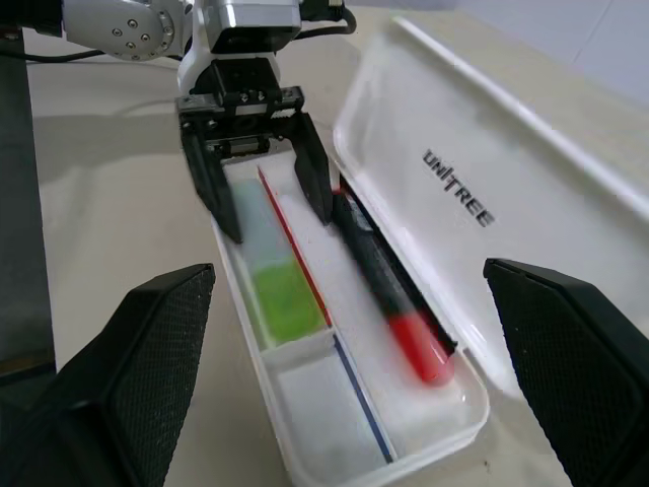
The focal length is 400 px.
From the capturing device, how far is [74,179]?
265 mm

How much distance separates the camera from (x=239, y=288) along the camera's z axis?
215mm

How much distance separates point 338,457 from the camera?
0.168 meters

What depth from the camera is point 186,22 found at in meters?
0.261

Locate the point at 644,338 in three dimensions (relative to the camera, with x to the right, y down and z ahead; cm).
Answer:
(5.1, 1.5, 6.2)

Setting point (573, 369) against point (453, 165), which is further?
point (453, 165)

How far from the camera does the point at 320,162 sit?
25.9 centimetres

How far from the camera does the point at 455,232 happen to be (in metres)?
0.236

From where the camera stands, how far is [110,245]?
0.752 feet

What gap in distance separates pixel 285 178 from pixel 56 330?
16.0 centimetres

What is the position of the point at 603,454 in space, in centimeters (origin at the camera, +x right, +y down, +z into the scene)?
(4.4, 3.3, 6.1)

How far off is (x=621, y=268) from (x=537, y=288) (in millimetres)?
137

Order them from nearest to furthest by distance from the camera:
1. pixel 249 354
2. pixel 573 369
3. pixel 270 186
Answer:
pixel 573 369, pixel 249 354, pixel 270 186

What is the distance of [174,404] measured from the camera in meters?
0.074

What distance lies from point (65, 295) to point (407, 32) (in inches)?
9.78

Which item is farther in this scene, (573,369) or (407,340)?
(407,340)

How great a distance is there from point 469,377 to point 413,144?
144 mm

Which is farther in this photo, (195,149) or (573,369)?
(195,149)

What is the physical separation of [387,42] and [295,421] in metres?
0.239

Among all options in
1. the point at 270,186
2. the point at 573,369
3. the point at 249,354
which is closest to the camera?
the point at 573,369

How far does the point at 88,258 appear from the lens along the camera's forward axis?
0.726 feet

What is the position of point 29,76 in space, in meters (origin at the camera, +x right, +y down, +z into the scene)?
(-0.251, -0.144, 0.341)

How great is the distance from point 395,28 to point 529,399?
24.3cm
